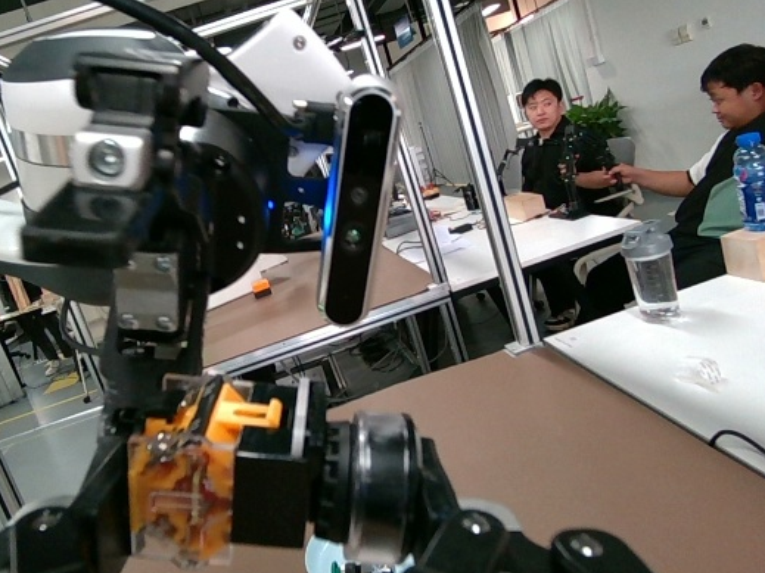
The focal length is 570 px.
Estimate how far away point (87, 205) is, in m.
0.134
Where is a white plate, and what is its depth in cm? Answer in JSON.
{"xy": [323, 554], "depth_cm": 76.6}
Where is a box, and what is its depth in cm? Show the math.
Location: (755, 254)
Edges: (753, 232), (756, 279)
Span in pixels = √((756 - 753)² + (279 - 232)²) = 47 px
Real span ≈ 10.1 cm
Depth = focal length · real span / span in pixels = 570 · 10.1 / 47 = 122.5 cm
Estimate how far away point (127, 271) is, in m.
0.186
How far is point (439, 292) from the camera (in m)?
1.887
